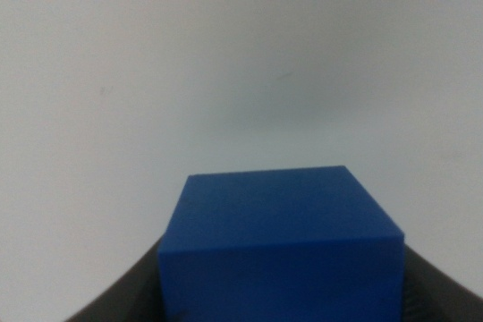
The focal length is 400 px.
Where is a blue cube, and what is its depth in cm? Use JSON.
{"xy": [281, 249], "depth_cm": 9.1}
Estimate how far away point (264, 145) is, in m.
0.186
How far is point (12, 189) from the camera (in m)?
0.196
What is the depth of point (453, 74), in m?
0.178
